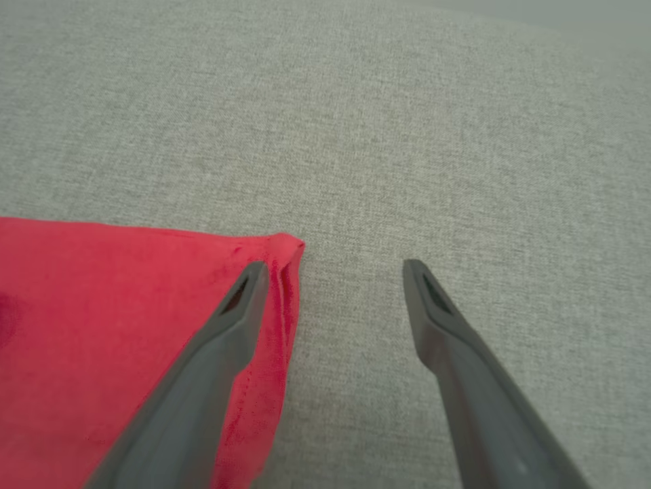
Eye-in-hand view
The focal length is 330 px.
the depth at the surface at (395, 437)?
1. 23 millimeters
2. 50 millimeters
3. 111 millimeters
4. 243 millimeters
3

Give me the depth of the red hem at pixel (283, 291).
1. 235 millimeters
2. 61 millimeters
3. 120 millimeters
3

depth from camera for the surface at (507, 284)
1. 133 millimeters
2. 63 millimeters
1

